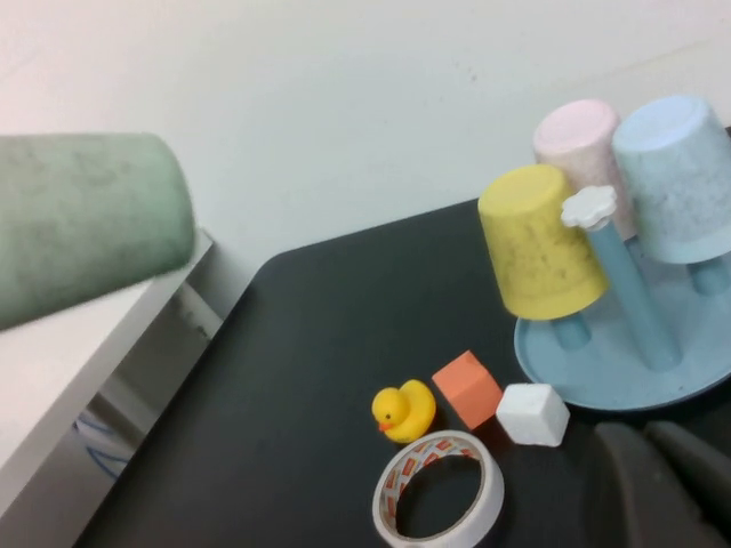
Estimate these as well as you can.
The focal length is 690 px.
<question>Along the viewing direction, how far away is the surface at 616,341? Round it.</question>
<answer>46 cm.</answer>
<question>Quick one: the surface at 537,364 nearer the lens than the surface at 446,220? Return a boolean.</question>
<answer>True</answer>
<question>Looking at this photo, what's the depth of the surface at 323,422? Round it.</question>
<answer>57 cm.</answer>
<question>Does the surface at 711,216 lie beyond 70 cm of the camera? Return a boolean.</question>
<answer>False</answer>
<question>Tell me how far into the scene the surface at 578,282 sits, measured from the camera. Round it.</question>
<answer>41 cm.</answer>
